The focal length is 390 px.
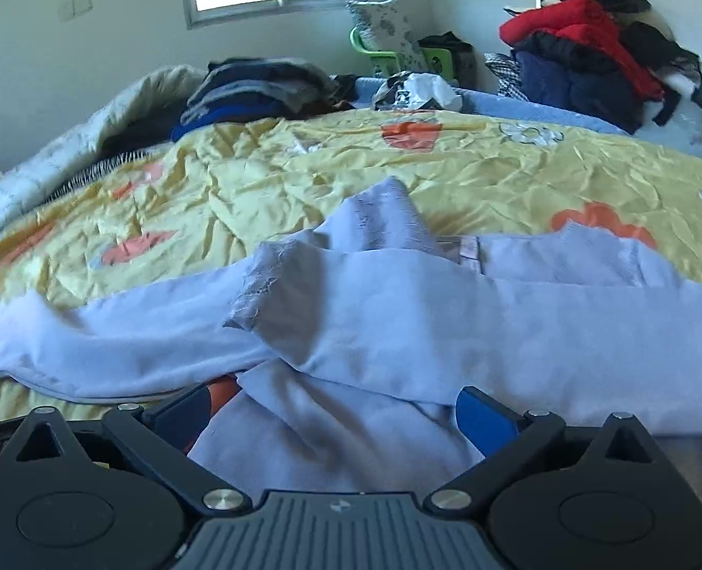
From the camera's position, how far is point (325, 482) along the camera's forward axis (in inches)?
5.64

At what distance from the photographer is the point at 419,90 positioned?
0.708m

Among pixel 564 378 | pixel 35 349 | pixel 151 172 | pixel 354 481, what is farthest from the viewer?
pixel 151 172

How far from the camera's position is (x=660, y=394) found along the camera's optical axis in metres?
0.147

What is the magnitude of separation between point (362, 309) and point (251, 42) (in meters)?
2.107

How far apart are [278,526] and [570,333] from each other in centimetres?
19.6

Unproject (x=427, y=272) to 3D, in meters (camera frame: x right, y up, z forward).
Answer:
(0.046, 0.008, 0.230)

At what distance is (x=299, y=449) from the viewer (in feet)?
0.514

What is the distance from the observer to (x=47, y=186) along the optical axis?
2.162ft

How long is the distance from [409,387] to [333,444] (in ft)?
0.140

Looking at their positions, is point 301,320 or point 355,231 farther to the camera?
point 355,231

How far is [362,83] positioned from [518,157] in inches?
28.23

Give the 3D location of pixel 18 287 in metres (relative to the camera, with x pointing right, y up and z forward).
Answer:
(-0.360, 0.001, 0.305)

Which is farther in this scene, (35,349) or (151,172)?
(151,172)

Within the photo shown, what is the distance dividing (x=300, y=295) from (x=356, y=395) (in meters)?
0.072

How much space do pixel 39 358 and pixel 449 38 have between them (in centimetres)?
268.2

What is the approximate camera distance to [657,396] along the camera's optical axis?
0.480 ft

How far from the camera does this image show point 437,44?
81.43 inches

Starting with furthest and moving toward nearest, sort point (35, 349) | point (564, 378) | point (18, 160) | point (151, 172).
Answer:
point (18, 160), point (151, 172), point (35, 349), point (564, 378)

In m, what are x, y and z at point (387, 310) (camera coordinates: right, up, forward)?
(0.020, -0.014, 0.211)

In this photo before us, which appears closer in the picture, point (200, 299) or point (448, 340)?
point (448, 340)

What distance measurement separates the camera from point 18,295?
0.290 meters

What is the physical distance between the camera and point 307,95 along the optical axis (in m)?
0.654
